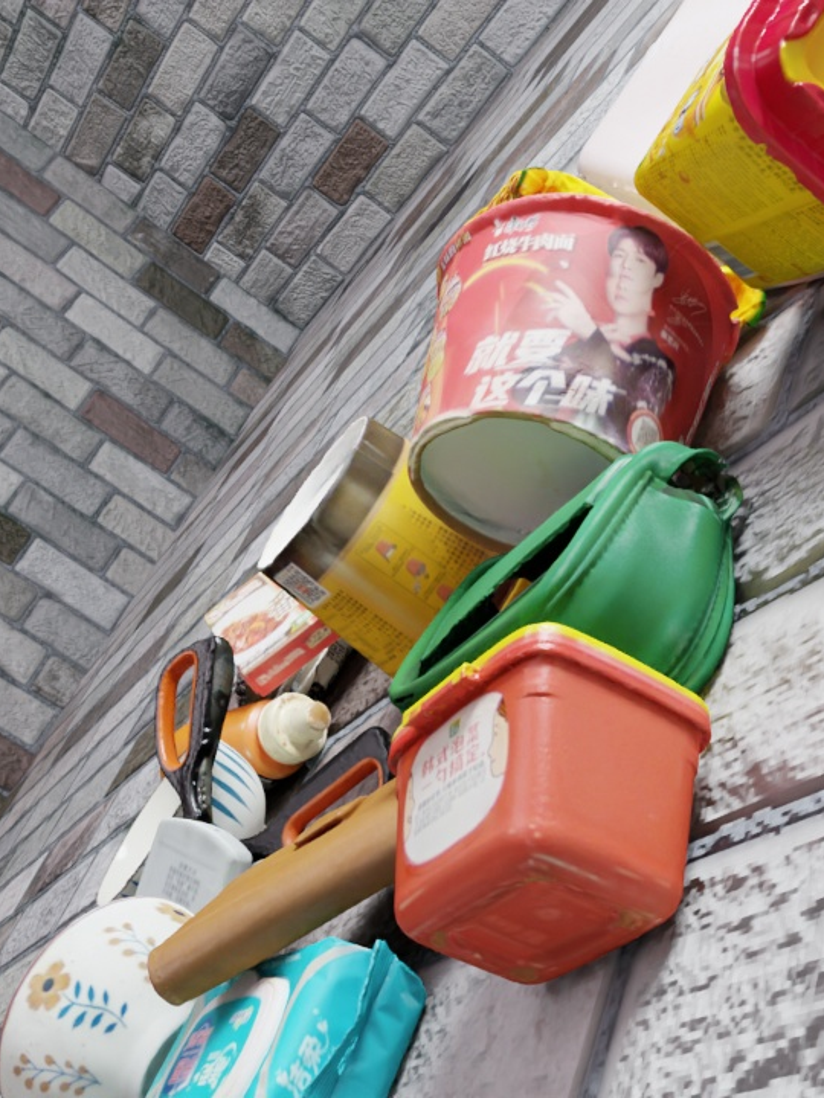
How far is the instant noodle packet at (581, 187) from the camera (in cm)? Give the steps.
Edges: (503, 185), (765, 301)
Real span ≈ 13.5 cm
Span in pixels = √((765 − 503)² + (301 − 185)²) = 287 px
Focal length ≈ 1400 px
Distance = focal length × real span / span in pixels = 1400 × 13.5 / 287 = 65.9 cm
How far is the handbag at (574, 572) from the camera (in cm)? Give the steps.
Edges: (402, 661), (722, 661)
Real span ≈ 11.9 cm
Span in pixels = 722 − 402 = 320 px
Distance = focal length × real span / span in pixels = 1400 × 11.9 / 320 = 52.1 cm
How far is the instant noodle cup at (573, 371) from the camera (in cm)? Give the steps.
Edges: (519, 196), (519, 541)
Real span ≈ 14.8 cm
Span in pixels = 541 − 196 = 345 px
Distance = focal length × real span / span in pixels = 1400 × 14.8 / 345 = 60.1 cm
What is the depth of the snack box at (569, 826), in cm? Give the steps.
Edges: (544, 624), (544, 983)
Real span ≈ 10.8 cm
Span in pixels = 983 − 624 = 359 px
Distance = focal length × real span / span in pixels = 1400 × 10.8 / 359 = 42.1 cm
